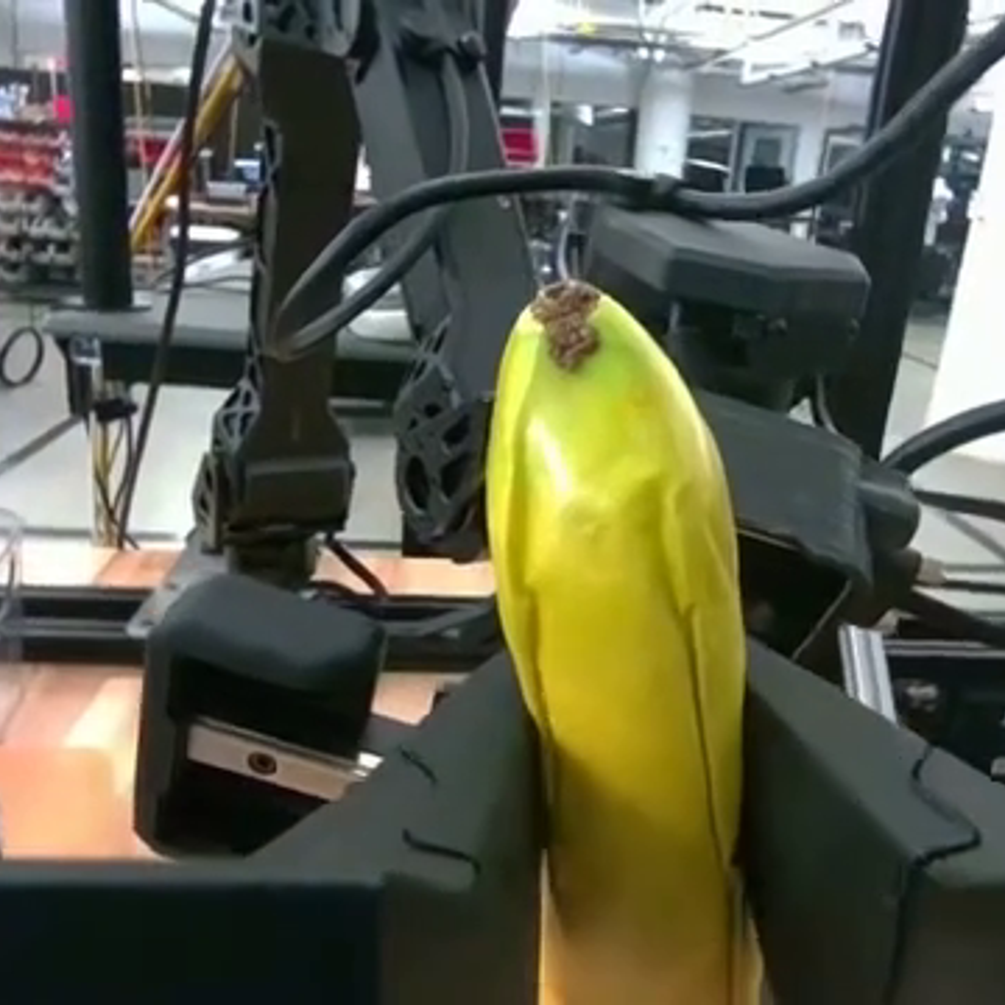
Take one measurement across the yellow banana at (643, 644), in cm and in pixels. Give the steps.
True span ≈ 2.1 cm
Edge pixels: (516, 657), (744, 634)
Apparent span = √((744 - 516)² + (657 - 634)²) = 229 px
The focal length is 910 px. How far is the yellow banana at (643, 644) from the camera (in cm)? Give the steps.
Depth = focal length × true span / apparent span = 910 × 2.1 / 229 = 8.3 cm
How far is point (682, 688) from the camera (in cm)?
7.9
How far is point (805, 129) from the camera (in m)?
4.057
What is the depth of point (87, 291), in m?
0.899
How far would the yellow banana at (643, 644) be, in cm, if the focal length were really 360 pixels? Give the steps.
Depth = focal length × true span / apparent span = 360 × 2.1 / 229 = 3.3 cm
